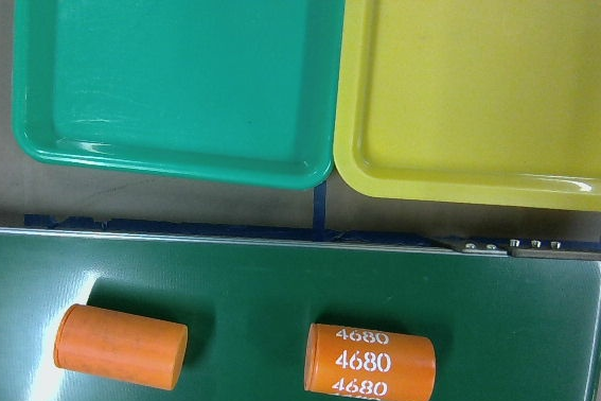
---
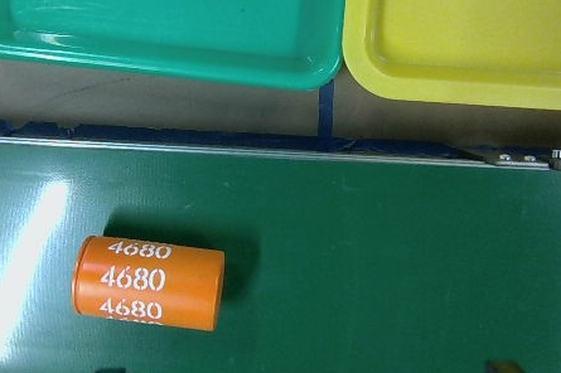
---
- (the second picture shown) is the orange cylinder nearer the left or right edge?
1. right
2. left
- 2. left
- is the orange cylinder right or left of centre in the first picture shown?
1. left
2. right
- 1. left
